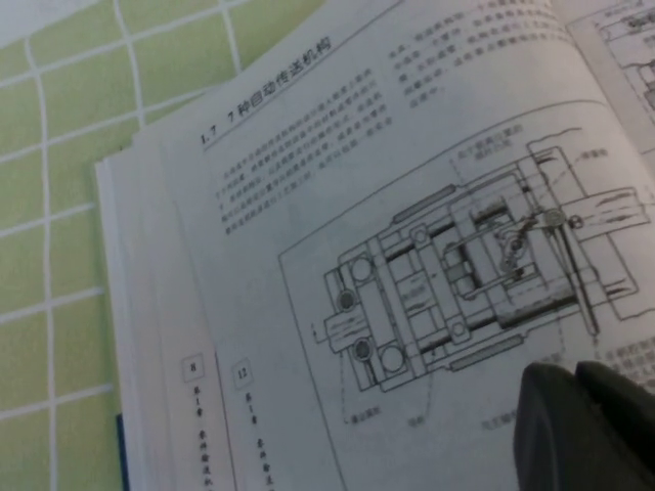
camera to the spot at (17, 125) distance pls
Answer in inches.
11.9in or so.
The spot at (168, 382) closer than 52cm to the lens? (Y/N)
Y
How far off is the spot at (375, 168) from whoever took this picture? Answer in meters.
The spot at (375, 168) sits about 0.215m away.
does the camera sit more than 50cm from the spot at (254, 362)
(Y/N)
N
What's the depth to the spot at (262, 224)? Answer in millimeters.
About 233mm from the camera.
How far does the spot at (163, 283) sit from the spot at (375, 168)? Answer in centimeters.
About 9.6cm apart.
